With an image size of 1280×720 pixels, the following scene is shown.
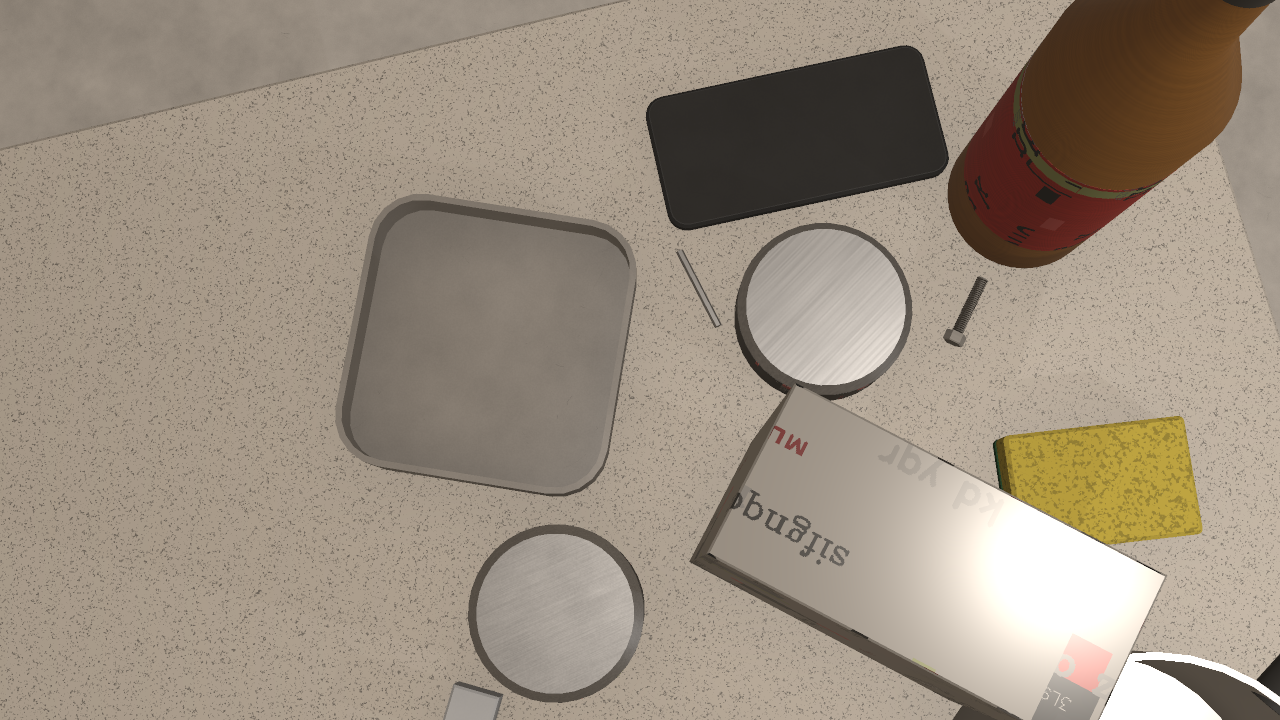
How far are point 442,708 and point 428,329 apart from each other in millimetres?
187

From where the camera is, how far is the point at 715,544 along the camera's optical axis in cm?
49.9

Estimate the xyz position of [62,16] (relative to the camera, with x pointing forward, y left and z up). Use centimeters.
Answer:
(148.4, 59.0, 35.1)

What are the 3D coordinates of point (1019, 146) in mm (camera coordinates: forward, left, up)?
(611, -160, 90)

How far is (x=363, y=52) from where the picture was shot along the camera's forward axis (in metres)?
1.476

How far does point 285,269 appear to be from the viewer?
0.741 meters

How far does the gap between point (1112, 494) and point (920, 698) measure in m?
0.135

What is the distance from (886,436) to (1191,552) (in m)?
0.292

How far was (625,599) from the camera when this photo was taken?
607mm

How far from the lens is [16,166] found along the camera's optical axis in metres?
0.750

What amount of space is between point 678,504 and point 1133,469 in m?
0.220

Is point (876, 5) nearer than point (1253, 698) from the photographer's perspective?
No

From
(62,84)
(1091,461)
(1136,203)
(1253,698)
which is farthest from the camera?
(62,84)

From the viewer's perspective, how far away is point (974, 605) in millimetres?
495

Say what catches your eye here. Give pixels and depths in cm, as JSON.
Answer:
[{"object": "bolt", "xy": [965, 314], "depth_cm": 72.8}]

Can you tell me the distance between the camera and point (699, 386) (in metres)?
0.731

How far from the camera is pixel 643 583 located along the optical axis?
716 mm
